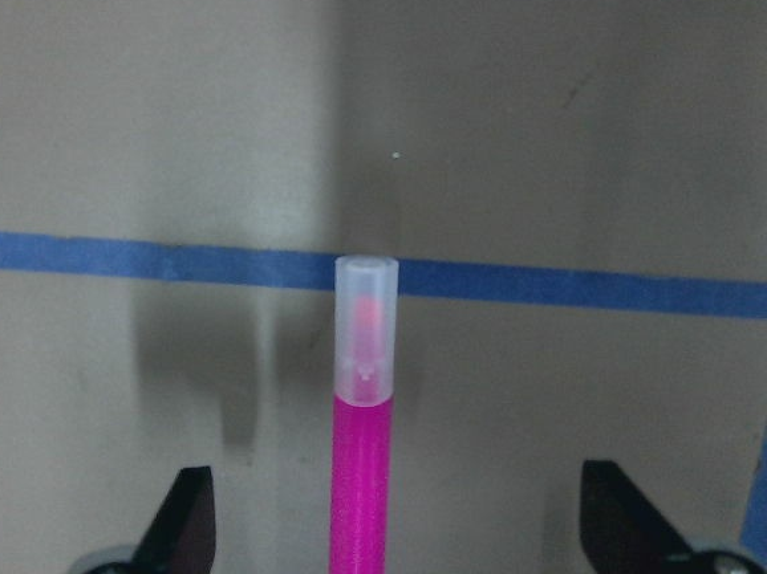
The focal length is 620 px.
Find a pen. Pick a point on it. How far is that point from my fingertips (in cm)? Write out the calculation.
Where the fingertips would meet: pixel (393, 478), depth: about 16.0 cm
Pen: pixel (366, 279), depth: about 15.4 cm
Ahead = object depth - fingertip depth = 15.4 - 16.0 = -0.6 cm
Right of the fingertips: about -0.7 cm
Down from the fingertips: about -5.2 cm
Straight-line distance = sqrt(ahead^2 + right^2 + down^2) = sqrt((-0.6)^2 + (-0.7)^2 + (-5.2)^2) = 5.3 cm
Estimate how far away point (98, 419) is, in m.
0.169
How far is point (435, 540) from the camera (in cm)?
18.0
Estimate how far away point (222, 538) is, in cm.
17.8
